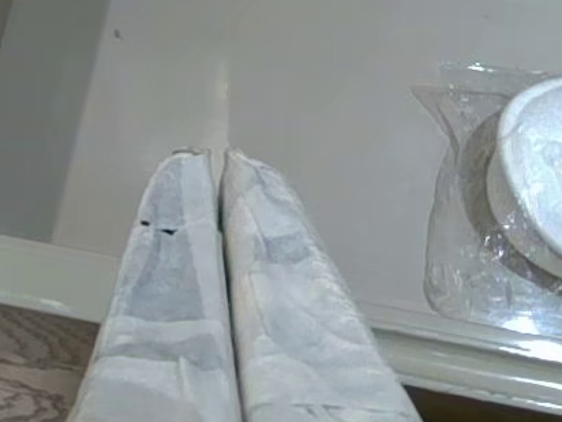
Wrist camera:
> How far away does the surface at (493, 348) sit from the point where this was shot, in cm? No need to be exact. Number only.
34
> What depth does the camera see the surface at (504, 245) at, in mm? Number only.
514
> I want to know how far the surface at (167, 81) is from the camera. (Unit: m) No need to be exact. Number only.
0.54
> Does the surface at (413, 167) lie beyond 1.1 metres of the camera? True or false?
False.
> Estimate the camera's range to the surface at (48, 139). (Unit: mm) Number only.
529
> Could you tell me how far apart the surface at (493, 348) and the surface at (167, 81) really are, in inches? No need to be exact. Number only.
11
